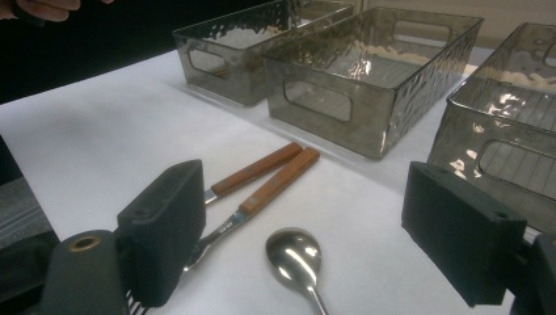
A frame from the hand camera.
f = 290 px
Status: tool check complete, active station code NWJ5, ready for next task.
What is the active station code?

NWJ5

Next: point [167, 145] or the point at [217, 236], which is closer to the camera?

The point at [217, 236]

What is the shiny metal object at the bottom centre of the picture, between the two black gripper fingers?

A spoon

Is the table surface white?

Yes, it's white

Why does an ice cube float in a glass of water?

Ice floats because it is less dense than liquid water.

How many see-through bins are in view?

There are three see-through bins.

